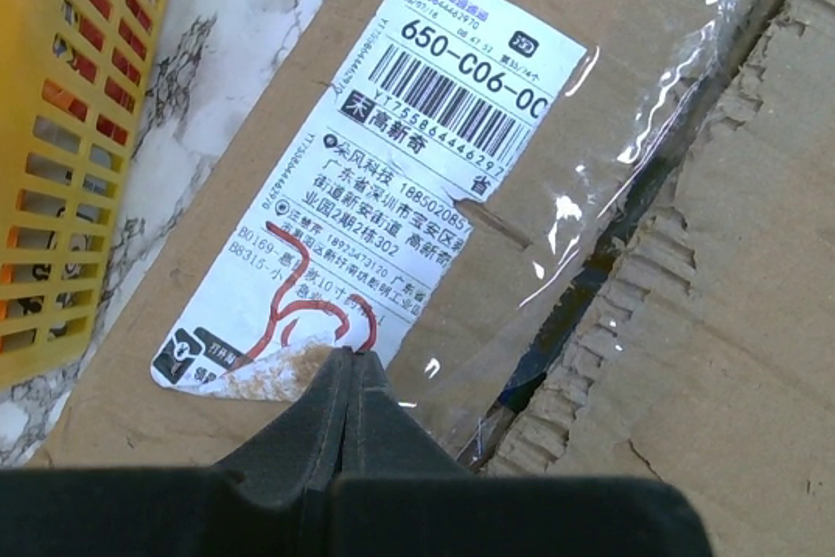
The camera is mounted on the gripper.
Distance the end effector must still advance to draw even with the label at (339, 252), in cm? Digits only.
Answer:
2.1
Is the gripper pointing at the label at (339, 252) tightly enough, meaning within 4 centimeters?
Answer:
Yep
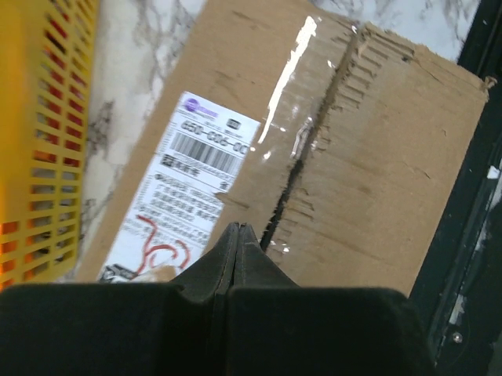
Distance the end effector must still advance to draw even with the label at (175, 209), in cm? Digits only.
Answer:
2.7
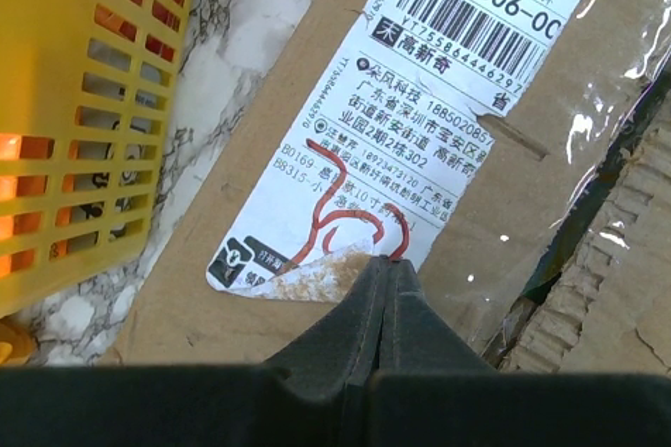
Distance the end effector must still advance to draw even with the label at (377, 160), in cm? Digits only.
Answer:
2.3
